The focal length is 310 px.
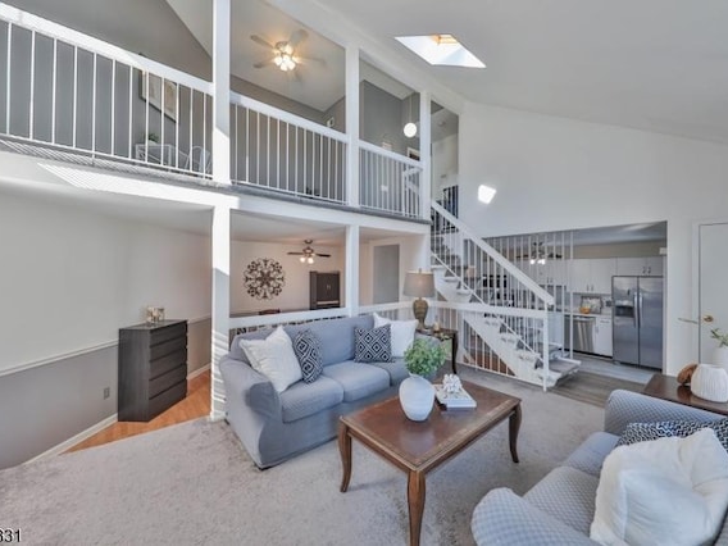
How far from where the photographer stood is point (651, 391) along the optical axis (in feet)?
7.29

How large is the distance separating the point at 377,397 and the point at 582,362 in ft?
14.0

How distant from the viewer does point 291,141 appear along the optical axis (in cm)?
648

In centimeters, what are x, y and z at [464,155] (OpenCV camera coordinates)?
(184, -215, 562)

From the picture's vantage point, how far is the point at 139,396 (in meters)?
3.40

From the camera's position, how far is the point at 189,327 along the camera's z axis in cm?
466

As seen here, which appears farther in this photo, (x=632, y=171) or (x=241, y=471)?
(x=632, y=171)

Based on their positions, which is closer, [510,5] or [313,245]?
[510,5]

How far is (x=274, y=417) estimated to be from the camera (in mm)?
2204

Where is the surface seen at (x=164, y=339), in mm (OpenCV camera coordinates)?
(-2374, 784, 3631)

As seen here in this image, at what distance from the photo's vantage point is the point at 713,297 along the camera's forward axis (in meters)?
3.26

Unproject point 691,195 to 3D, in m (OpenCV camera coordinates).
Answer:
(3.63, -0.86, 3.40)

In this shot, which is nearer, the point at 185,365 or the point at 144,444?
the point at 144,444

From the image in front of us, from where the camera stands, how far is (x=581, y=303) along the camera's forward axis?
596 centimetres

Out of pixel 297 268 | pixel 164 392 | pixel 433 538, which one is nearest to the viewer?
pixel 433 538

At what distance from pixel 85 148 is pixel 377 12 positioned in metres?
3.46

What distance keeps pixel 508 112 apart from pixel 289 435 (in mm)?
5530

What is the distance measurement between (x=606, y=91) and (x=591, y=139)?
1.09 m

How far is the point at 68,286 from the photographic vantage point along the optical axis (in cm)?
301

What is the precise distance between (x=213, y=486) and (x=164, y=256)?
10.8 feet

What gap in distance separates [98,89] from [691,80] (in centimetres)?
546

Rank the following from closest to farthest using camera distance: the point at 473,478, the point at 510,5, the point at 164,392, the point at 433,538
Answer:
the point at 433,538, the point at 473,478, the point at 510,5, the point at 164,392

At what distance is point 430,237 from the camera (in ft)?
17.6
